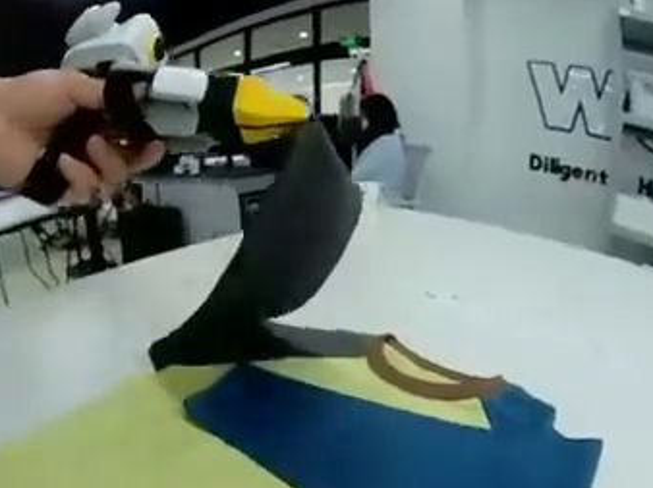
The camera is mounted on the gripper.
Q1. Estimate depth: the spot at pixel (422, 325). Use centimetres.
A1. 45.6 centimetres.

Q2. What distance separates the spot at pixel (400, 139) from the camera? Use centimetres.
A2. Its depth is about 231.4 centimetres.

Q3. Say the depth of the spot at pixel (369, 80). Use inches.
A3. Close to 105.7 inches.

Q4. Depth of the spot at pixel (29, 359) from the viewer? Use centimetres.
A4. 35.6 centimetres or so.

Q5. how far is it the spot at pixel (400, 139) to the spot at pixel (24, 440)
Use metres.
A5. I'd say 2.315 metres.

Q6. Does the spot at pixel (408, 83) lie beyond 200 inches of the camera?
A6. No

